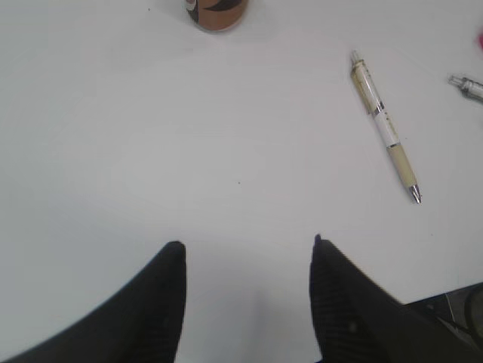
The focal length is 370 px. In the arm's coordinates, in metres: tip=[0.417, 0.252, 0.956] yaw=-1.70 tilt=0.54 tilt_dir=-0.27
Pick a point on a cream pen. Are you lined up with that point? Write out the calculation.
Cream pen: pixel (385, 128)
Going straight down, the gripper lands at: (225, 246)
Offset right in the image ≈ 0.140 m
Offset up in the image ≈ 0.103 m
Image right, in the arm's axes = (cos(yaw), sin(yaw)) = (cos(-1.70), sin(-1.70)) = (-0.129, -0.992)
Image up, in the arm's axes = (-sin(yaw), cos(yaw)) = (0.992, -0.129)
Move = offset right × image right + offset up × image up = 0.140 × (-0.129, -0.992) + 0.103 × (0.992, -0.129) = (0.084, -0.152) m
Goal = tip + move = (0.417, 0.252) + (0.084, -0.152) = (0.501, 0.100) m
Length of the move = √(0.084² + (-0.152)²) = 0.174 m
Lined up (within 0.02 m)? 0.174 ≥ 0.02, so no
